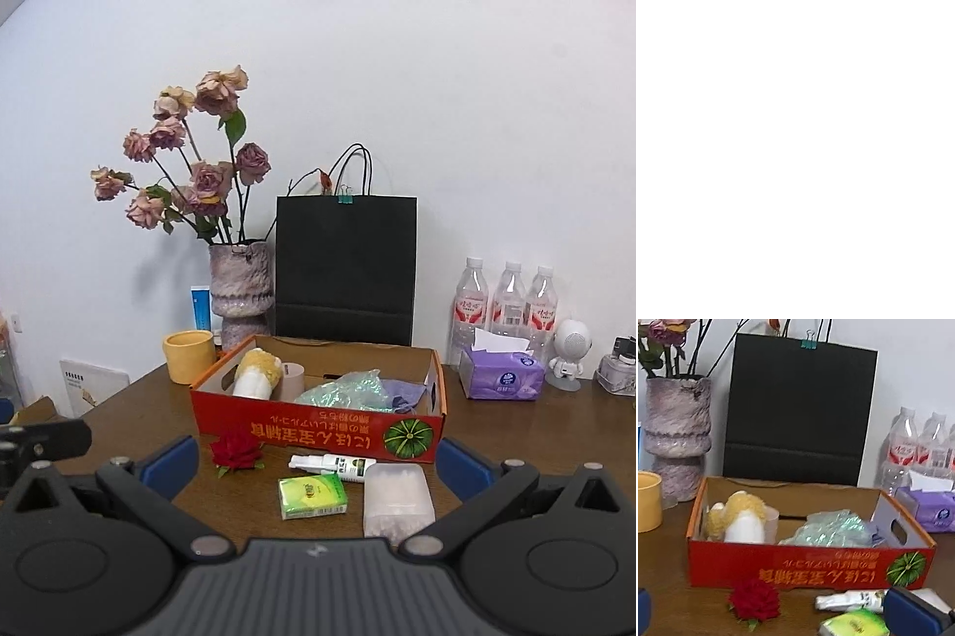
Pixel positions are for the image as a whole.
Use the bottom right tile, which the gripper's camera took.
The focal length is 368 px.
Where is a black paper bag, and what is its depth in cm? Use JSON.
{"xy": [799, 412], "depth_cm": 63.3}
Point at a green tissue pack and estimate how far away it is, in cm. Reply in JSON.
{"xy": [853, 632], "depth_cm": 36.8}
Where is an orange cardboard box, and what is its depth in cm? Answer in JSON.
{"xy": [811, 571], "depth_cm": 45.5}
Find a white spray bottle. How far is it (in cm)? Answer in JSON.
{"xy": [849, 601], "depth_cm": 41.6}
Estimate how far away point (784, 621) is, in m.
0.408
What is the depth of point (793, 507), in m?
0.664
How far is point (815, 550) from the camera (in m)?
0.441
